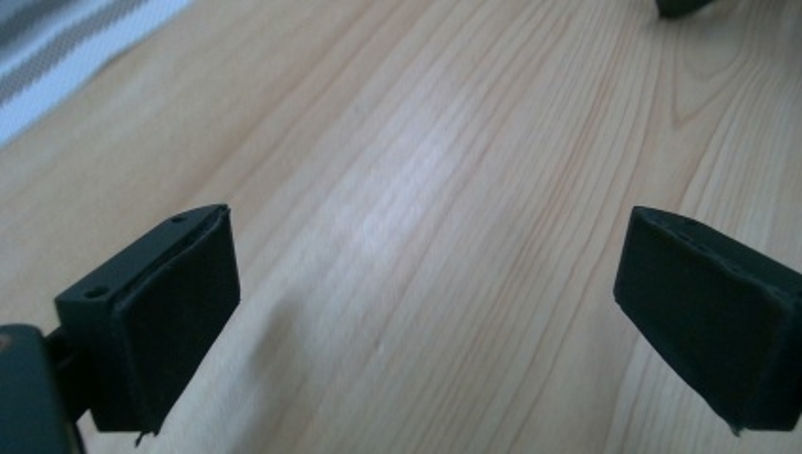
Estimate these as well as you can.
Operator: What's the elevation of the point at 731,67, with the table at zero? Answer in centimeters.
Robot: Approx. 0.0 cm
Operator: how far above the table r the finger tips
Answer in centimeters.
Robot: Approx. 1.9 cm
